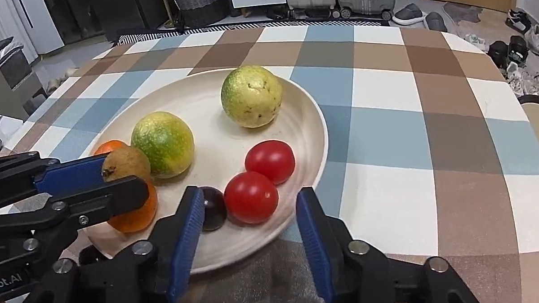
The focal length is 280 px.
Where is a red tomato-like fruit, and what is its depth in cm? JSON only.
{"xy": [250, 194], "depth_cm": 14.9}
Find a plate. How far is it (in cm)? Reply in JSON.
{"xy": [222, 143], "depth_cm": 22.5}
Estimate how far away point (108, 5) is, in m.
1.85
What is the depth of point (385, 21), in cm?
132.5
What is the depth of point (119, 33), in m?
2.03
